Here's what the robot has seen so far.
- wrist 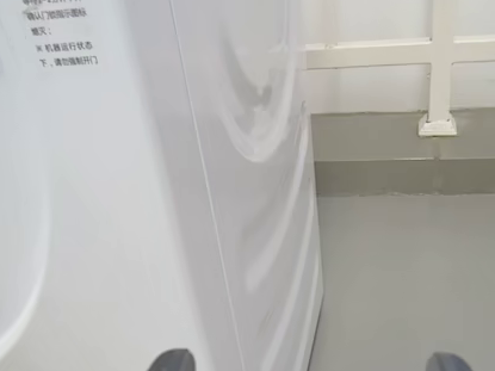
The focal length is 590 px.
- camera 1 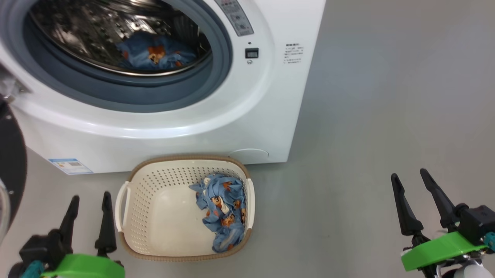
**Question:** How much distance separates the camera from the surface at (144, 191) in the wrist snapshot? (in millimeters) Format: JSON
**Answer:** {"answer_mm": 303}

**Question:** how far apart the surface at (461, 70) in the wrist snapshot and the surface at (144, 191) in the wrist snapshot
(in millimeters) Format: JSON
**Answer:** {"answer_mm": 1012}

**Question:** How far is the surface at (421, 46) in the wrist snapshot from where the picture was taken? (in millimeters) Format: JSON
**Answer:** {"answer_mm": 1048}

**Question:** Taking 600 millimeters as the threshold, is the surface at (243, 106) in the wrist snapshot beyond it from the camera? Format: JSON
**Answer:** {"answer": false}

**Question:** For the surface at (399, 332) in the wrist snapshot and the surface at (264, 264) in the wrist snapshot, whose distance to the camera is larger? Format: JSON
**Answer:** {"answer": "surface at (399, 332) in the wrist snapshot"}

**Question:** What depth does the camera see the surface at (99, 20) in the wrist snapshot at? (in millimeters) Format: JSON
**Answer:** {"answer_mm": 269}

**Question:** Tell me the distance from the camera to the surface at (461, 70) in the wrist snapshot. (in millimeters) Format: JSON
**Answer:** {"answer_mm": 1171}

